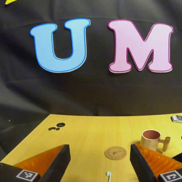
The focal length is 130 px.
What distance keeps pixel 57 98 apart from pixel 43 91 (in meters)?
0.099

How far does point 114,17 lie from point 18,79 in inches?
26.79

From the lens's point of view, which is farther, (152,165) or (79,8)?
(79,8)

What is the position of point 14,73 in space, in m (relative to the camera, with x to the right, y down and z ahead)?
(-0.490, -0.122, 0.683)

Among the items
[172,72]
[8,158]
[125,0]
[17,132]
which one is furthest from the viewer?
[17,132]

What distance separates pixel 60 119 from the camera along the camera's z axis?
2.479 ft

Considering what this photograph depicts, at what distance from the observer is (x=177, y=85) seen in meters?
0.618

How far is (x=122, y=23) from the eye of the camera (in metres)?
0.530

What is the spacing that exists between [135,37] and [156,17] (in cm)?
19.2

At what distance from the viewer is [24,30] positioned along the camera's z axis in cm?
59.4

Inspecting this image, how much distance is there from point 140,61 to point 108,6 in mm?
374

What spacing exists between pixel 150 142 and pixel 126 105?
0.349 m

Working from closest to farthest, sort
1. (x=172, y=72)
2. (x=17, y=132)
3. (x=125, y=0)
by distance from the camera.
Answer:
(x=125, y=0) → (x=172, y=72) → (x=17, y=132)

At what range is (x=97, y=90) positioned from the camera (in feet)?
2.280

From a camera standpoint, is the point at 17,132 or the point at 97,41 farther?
the point at 17,132

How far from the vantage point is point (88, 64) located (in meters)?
0.639

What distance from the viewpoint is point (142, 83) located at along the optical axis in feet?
2.115

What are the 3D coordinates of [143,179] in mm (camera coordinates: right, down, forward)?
(45, 92, 80)

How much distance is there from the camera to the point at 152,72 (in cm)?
61.2

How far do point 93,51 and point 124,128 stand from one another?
19.23 inches

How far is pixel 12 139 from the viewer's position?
2.286ft

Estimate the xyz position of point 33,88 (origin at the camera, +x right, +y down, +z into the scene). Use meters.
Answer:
(-0.349, -0.019, 0.714)

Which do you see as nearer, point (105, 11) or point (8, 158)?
point (8, 158)
